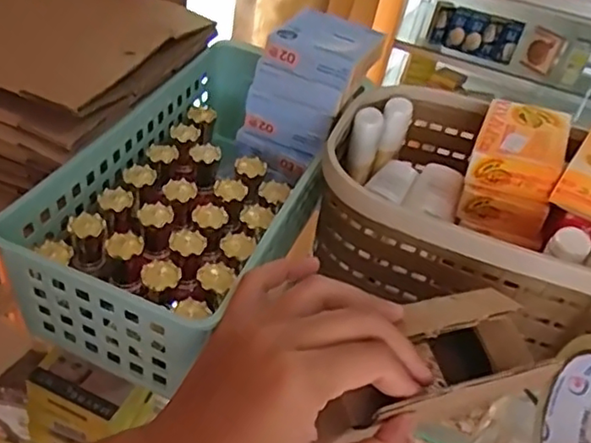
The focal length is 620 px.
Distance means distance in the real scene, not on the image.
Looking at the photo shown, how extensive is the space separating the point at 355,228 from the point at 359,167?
68 mm

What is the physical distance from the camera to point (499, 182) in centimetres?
40.6

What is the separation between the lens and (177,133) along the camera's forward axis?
17.75 inches

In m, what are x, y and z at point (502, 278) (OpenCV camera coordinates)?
(0.112, 0.032, 0.354)

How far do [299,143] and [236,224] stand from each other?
0.310 feet

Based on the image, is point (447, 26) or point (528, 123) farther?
point (447, 26)

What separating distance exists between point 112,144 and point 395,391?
240 mm

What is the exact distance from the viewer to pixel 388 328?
27.1cm

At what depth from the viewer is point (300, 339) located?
0.249 meters

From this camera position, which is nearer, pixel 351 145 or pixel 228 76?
pixel 351 145

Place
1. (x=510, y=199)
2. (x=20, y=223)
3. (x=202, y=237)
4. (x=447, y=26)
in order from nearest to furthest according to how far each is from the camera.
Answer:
(x=20, y=223), (x=202, y=237), (x=510, y=199), (x=447, y=26)

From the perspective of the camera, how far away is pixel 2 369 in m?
0.592

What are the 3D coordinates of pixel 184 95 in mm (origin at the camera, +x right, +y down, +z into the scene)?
(-87, -97, 474)

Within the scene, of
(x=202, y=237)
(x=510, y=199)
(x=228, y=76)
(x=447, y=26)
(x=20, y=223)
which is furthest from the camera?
(x=447, y=26)

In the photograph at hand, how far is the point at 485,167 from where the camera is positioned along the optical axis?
405 millimetres

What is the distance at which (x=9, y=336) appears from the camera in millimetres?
584

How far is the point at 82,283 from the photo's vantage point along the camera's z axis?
0.302 m

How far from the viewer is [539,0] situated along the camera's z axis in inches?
67.91

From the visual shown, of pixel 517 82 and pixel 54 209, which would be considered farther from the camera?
pixel 517 82

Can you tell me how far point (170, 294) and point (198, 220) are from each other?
0.061 meters

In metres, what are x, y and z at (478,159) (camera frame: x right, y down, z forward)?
(0.112, -0.038, 0.406)

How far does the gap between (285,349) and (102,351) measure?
0.142 metres
